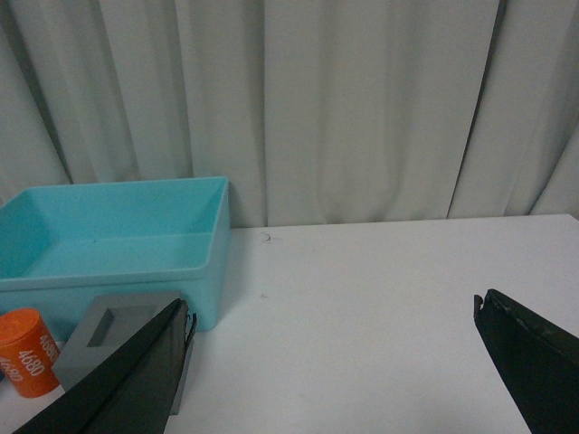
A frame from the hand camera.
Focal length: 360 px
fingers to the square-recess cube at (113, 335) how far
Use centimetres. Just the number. 31.7
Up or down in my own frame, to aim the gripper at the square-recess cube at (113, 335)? down
